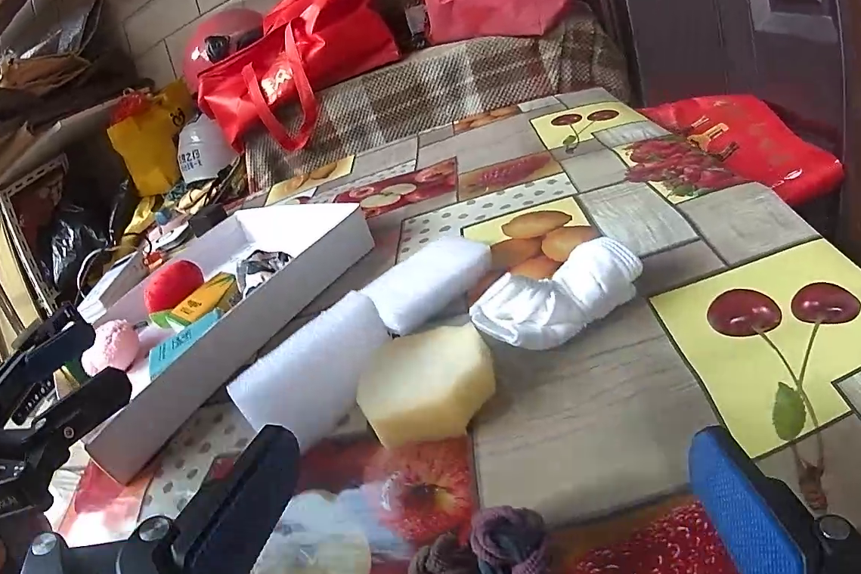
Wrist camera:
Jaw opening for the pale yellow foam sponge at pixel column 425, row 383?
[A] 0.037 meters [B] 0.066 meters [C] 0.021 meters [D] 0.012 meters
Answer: B
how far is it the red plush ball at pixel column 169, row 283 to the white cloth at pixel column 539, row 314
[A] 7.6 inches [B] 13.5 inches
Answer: B
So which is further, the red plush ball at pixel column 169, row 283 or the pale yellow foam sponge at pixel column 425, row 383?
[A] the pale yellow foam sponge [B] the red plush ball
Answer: B
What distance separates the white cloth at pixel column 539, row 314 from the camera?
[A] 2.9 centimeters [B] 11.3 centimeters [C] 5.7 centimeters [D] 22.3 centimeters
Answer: D
